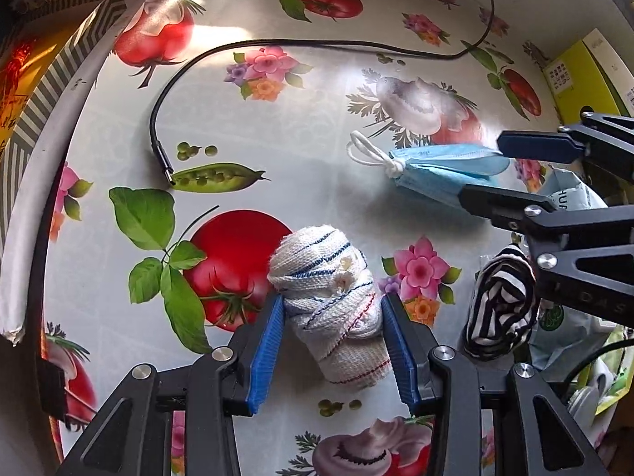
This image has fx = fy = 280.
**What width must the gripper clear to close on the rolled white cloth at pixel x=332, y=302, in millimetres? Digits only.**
43

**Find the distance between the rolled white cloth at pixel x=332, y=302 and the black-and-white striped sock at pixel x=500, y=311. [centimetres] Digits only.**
11.6

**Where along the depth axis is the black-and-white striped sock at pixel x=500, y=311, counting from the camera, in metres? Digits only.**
0.149

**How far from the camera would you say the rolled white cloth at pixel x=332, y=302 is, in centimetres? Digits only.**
11.2

